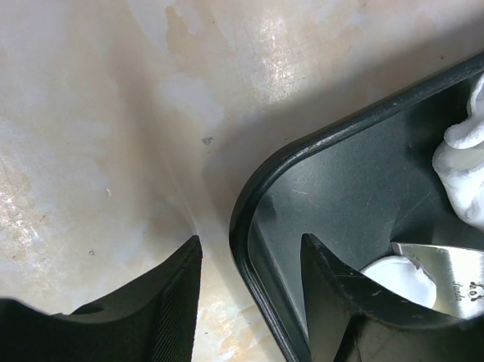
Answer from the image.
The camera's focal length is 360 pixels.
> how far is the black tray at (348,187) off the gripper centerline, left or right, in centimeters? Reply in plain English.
The lateral offset of the black tray at (348,187) from the gripper fingertips is 4.5 centimeters right.
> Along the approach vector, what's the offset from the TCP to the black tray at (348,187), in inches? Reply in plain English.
The black tray at (348,187) lies ahead of the gripper tips, along the gripper axis, by 1.2 inches.
